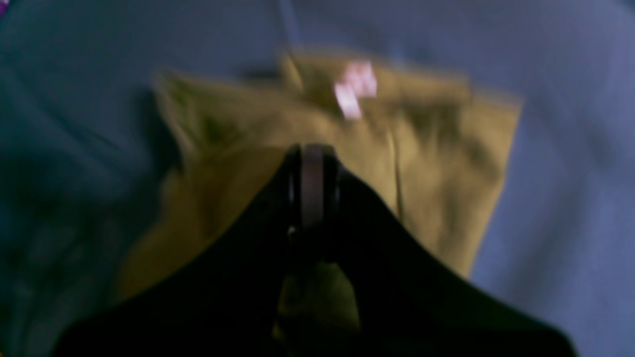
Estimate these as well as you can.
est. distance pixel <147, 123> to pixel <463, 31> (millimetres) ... 259
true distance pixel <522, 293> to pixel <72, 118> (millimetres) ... 344
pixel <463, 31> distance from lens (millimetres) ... 213
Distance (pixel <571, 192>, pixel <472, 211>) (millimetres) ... 65
